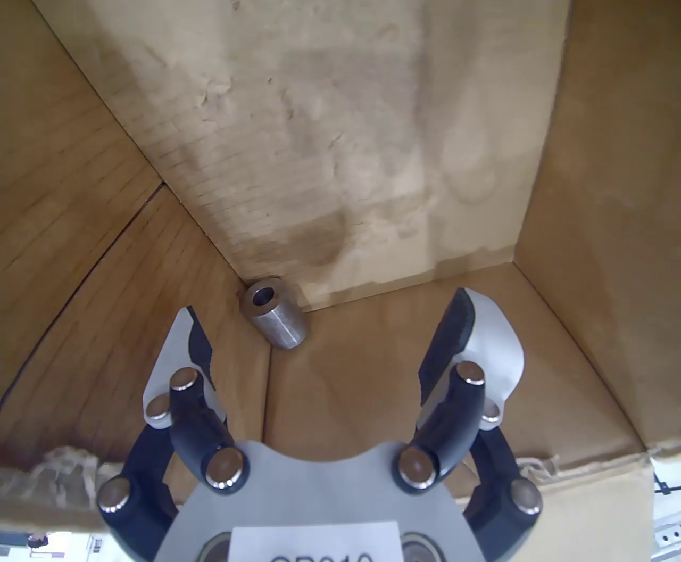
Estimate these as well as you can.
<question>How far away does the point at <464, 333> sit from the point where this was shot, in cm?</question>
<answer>From where the picture was taken, the point at <464, 333> is about 8 cm away.</answer>
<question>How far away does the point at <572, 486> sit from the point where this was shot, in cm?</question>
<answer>From where the picture was taken, the point at <572, 486> is about 13 cm away.</answer>
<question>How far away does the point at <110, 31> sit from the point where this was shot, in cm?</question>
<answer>From where the picture was taken, the point at <110, 31> is about 11 cm away.</answer>
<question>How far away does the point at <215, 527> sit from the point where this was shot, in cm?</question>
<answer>From where the picture was taken, the point at <215, 527> is about 6 cm away.</answer>
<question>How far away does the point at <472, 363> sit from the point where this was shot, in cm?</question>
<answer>From where the picture was taken, the point at <472, 363> is about 7 cm away.</answer>
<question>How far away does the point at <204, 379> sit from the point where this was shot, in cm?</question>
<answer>From where the picture was taken, the point at <204, 379> is about 8 cm away.</answer>
